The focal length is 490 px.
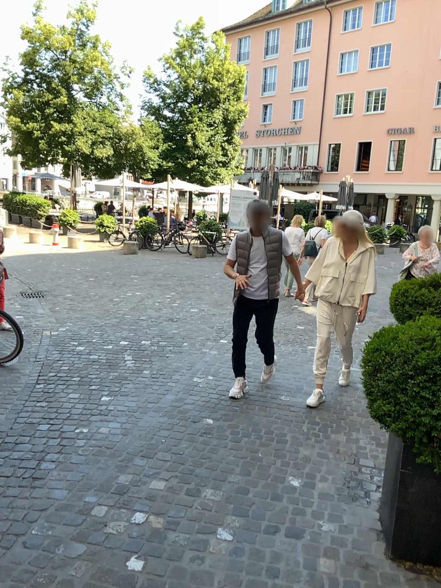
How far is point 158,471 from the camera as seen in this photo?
3045mm

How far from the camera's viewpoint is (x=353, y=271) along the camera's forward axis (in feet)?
13.9

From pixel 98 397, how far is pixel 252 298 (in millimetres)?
1569

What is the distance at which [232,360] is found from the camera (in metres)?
4.44

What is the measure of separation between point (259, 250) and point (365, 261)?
92 cm

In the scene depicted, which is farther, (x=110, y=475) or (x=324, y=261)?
(x=324, y=261)

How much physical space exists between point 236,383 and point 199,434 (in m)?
0.78

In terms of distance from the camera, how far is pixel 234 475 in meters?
3.04

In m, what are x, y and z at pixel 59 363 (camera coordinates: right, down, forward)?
(-1.65, 0.72, 4.98)

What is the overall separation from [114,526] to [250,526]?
2.28 ft

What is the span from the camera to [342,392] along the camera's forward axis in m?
4.55

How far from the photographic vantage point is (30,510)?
260cm

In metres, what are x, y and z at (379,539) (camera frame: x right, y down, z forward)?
(0.79, 1.24, 2.45)

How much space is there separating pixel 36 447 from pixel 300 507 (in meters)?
1.77

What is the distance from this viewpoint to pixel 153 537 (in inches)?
95.0

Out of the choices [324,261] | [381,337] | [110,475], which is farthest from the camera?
[324,261]

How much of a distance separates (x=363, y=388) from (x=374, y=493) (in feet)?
2.75

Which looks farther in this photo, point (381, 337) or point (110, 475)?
point (110, 475)

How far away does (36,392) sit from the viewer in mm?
4223

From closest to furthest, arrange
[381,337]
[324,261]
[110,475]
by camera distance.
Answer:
[381,337] < [110,475] < [324,261]

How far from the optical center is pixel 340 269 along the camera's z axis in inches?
168

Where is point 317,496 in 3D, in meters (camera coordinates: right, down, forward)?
(0.56, 1.18, 2.85)
